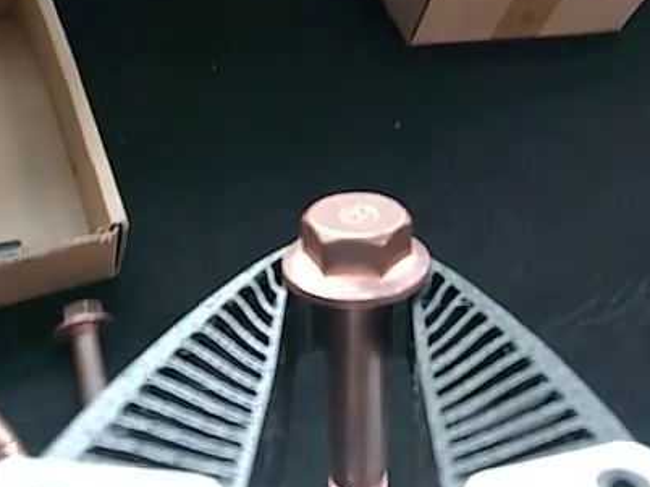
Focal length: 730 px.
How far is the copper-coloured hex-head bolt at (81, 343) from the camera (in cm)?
27.1
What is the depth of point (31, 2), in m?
0.349
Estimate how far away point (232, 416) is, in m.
0.088
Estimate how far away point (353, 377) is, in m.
0.120
